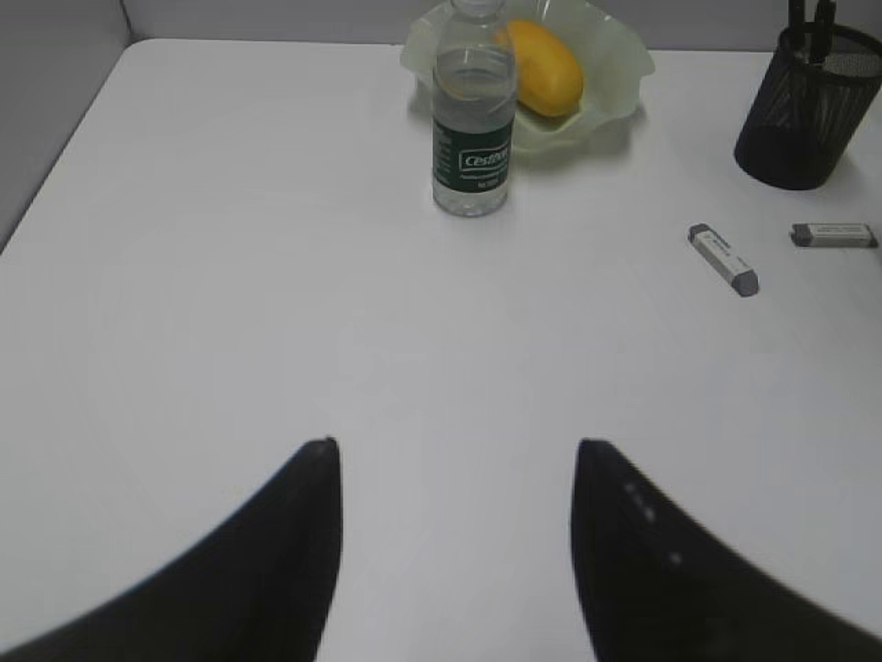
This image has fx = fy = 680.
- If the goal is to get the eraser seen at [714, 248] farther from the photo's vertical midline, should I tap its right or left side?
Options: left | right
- left
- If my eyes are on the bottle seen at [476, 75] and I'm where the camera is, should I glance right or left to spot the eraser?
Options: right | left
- right
